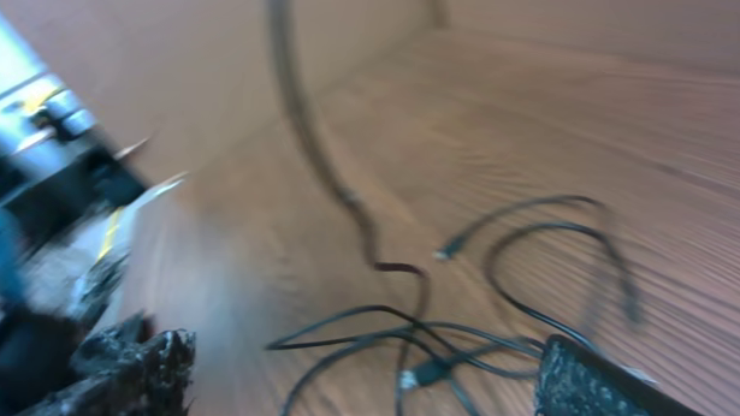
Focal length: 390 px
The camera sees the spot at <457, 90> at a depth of 26 in.
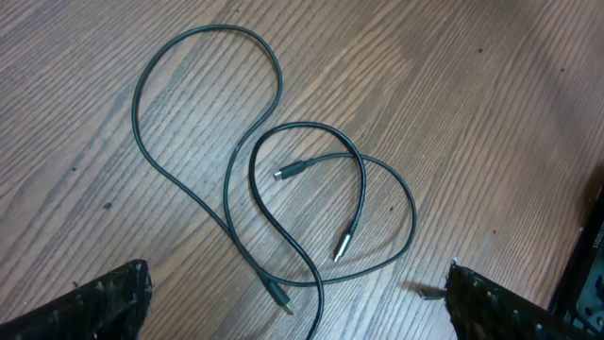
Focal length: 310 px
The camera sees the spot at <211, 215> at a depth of 11 in.
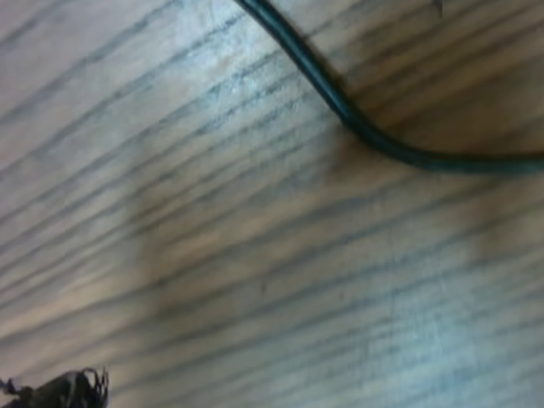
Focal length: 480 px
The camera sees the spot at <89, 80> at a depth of 5 in.
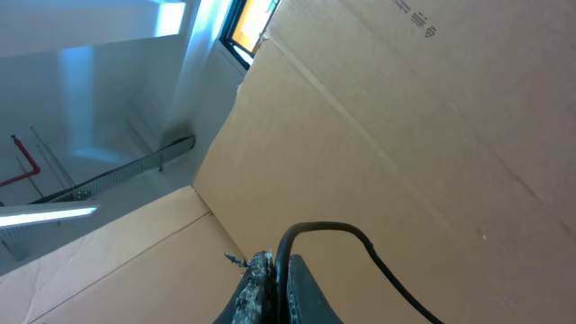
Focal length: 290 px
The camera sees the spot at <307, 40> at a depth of 21 in.
